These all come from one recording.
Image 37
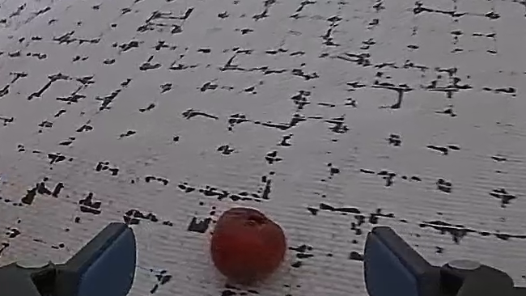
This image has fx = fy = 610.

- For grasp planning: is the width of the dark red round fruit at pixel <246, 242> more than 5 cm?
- No.
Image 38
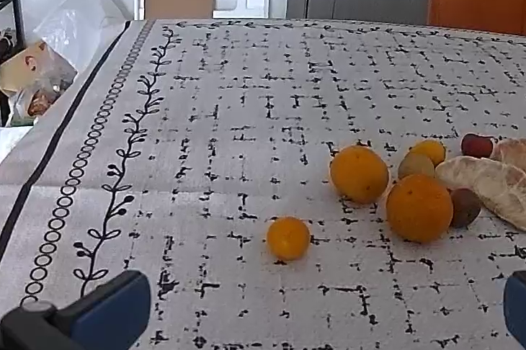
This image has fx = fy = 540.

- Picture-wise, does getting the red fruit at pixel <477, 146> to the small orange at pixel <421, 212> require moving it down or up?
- Down.
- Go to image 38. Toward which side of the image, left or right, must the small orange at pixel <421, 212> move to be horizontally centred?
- Left.
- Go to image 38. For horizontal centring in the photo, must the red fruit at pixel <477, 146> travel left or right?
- Left.
